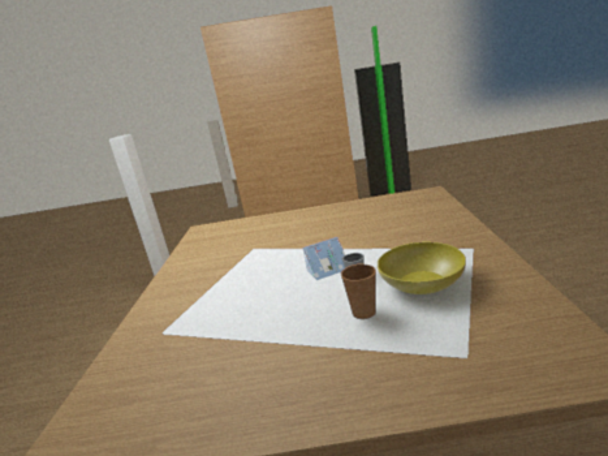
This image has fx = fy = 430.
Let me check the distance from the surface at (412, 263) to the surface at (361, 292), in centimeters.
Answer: 24.0cm
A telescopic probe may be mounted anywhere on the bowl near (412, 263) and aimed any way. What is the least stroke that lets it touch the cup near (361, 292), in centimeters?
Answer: 3.7cm
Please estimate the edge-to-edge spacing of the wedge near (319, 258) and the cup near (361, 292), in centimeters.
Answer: 17.3cm
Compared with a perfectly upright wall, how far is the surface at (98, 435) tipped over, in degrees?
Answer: 90 deg
